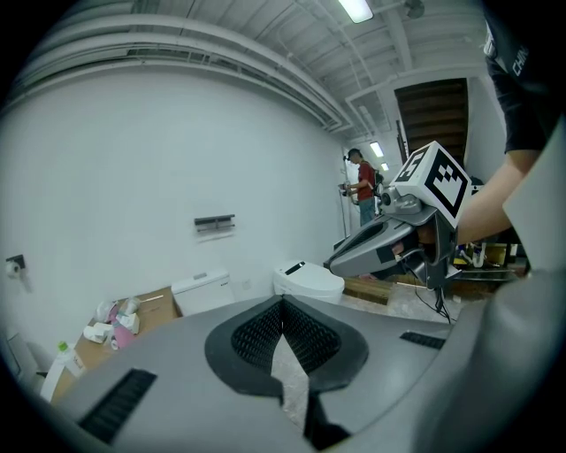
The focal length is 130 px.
Input: Pixel (337, 201) or pixel (295, 273): which one is farther away from the camera?
Output: pixel (337, 201)
Input: Pixel (340, 207) or pixel (225, 203): which one is farther away from the camera?
Output: pixel (340, 207)
Input: Pixel (352, 119) or pixel (363, 238): which one is farther away from the camera?
Output: pixel (352, 119)
Input: What's the straight distance from pixel (337, 201) over to pixel (225, 203)? (in millimeters) Roughly is fine.
Output: 2044mm
Input: Let me know the depth of pixel (390, 212). (in millimeters) Roughly is fine.
Output: 153mm
Input: Length of the straight line joining pixel (295, 273) and pixel (363, 238)? (in millimeters) Roughly is fine.
Output: 1052mm
